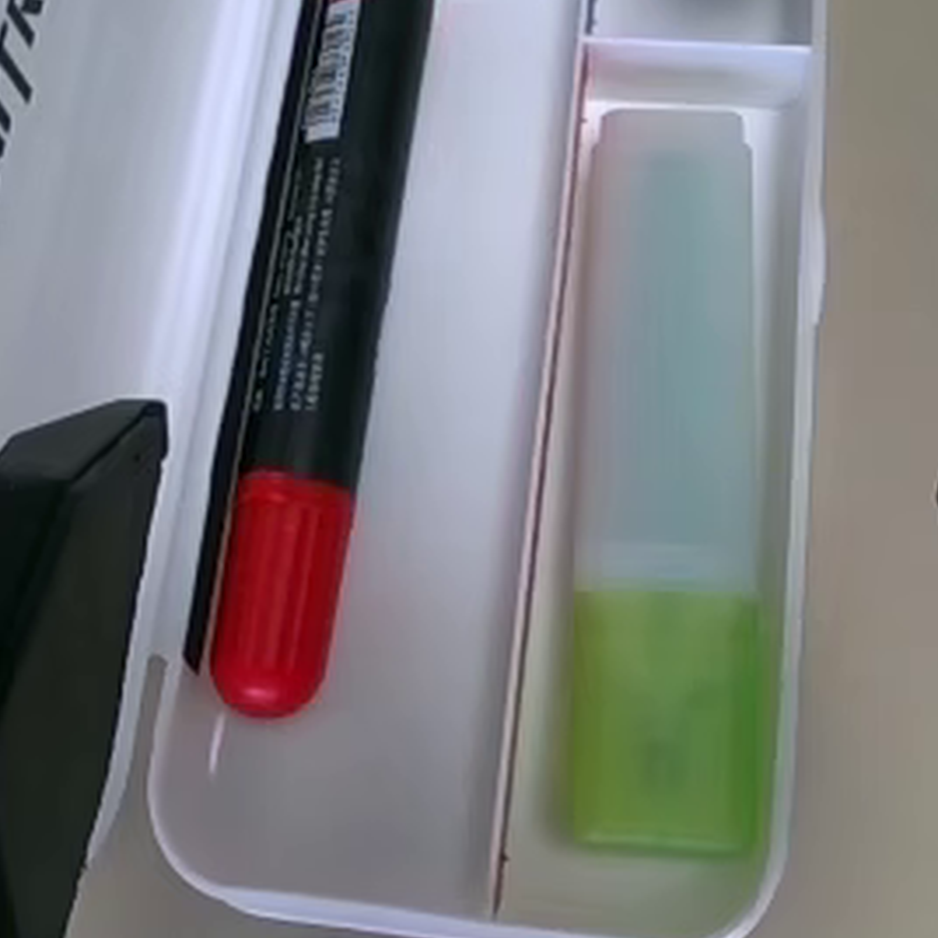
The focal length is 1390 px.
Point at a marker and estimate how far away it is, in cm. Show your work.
Location: (316, 320)
Edge pixels: (264, 321), (375, 339)
Apparent size = sqrt((375 - 264)**2 + (339 - 321)**2) = 112 px
True size ~ 1.7 cm
Distance = focal length * true size / apparent size = 1390 * 1.7 / 112 = 21.1 cm
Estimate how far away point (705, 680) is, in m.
0.192
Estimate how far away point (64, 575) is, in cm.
9.8
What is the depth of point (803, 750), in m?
0.194
